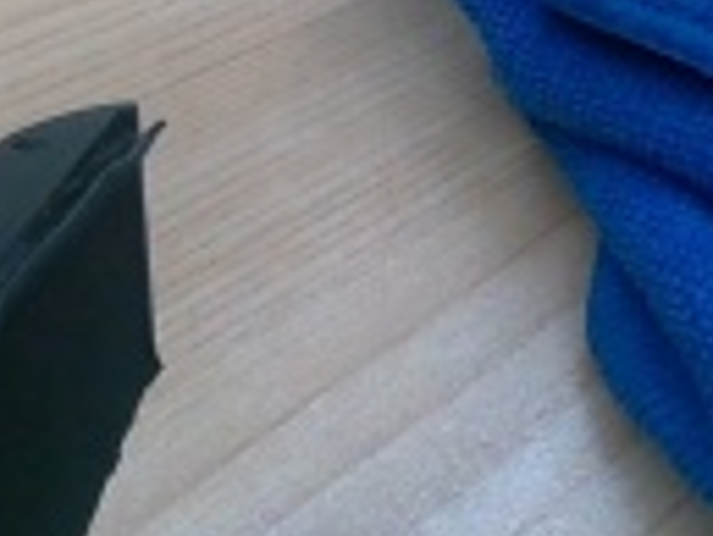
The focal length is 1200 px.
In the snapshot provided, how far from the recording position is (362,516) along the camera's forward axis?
6.15 inches

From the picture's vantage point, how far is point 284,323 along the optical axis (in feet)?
0.555

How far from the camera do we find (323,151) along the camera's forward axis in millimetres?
182

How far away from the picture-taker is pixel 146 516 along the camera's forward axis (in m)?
0.158

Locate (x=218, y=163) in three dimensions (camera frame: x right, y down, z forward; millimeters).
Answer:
(-21, -16, 182)

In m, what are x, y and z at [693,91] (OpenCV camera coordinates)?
(0.044, -0.023, 0.151)

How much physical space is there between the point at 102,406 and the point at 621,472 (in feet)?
0.279

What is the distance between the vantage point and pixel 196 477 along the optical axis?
160mm

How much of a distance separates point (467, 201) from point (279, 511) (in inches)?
2.04

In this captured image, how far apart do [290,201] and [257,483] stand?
0.042 m

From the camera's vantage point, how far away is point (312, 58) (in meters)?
0.191

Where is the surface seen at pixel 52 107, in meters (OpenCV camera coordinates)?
(-0.047, -0.025, 0.188)

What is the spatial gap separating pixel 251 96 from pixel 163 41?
0.019 metres

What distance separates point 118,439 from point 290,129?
0.311 feet

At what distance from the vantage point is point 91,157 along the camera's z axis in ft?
0.305

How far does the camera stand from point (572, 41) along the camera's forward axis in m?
0.159

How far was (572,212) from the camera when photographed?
17.5 centimetres
